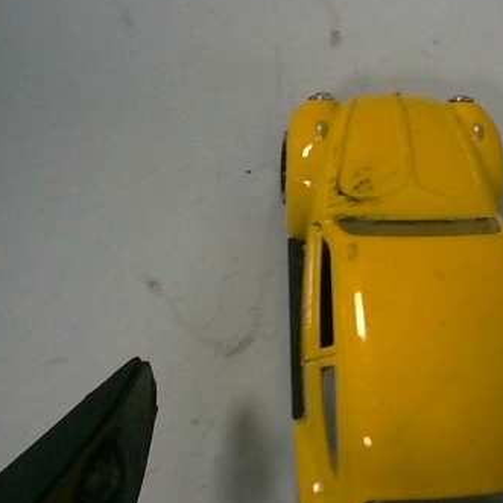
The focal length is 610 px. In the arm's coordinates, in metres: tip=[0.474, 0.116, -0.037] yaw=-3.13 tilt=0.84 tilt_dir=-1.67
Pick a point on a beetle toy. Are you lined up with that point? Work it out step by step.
Beetle toy: at (414, 342)
Going straight down, the gripper lands at: (371, 363)
Offset right in the picture ≈ 0.005 m
Offset up in the picture ≈ 0.002 m
Picture right, in the arm's axes = (cos(yaw), sin(yaw)) = (cos(-3.13), sin(-3.13)) = (-1.000, -0.012)
Picture up, in the arm's axes = (-sin(yaw), cos(yaw)) = (0.012, -1.000)
Move = offset right × picture right + offset up × picture up = 0.005 × (-1.000, -0.012) + 0.002 × (0.012, -1.000) = (-0.005, -0.002) m
Goal = tip + move = (0.474, 0.116) + (-0.005, -0.002) = (0.469, 0.114) m
Length of the move = √((-0.005)² + (-0.002)²) = 0.005 m
Lined up (within 0.02 m)? 0.005 < 0.02, so yes
